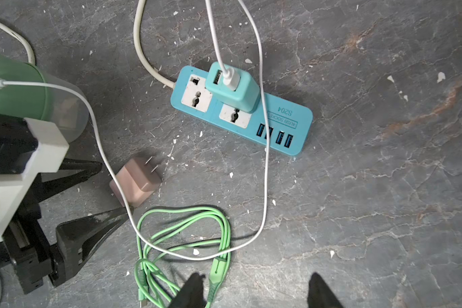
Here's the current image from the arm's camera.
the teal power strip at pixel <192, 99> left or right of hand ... Left.
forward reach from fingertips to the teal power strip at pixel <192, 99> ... 19.2 cm.
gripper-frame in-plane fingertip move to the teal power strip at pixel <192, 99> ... 7.6 cm to the left and 2.5 cm up.
